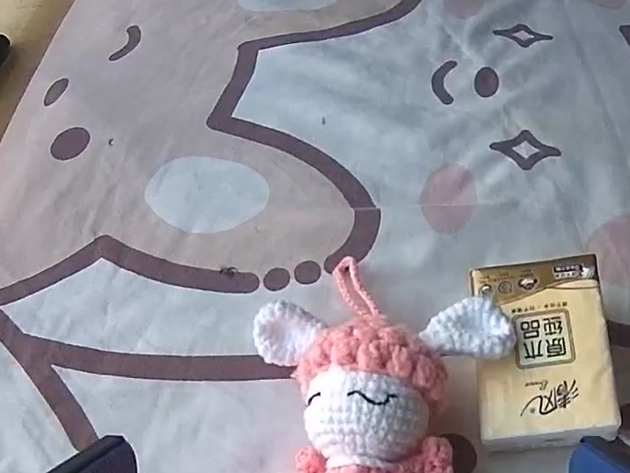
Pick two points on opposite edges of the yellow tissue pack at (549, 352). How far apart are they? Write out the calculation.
Physical size ≈ 5.2 cm
Endpoints: (478, 362), (608, 345)
Size in pixels = sqrt((608 - 478)^2 + (362 - 345)^2) = 131 px
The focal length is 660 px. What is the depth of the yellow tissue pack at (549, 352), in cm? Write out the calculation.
Depth = focal length * physical size / size in pixels = 660 * 5.2 / 131 = 26.2 cm
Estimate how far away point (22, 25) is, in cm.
49.1
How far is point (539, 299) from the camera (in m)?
0.259
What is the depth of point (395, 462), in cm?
22.9
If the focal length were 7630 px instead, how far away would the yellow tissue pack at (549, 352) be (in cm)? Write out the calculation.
Depth = focal length * physical size / size in pixels = 7630 * 5.2 / 131 = 302.9 cm
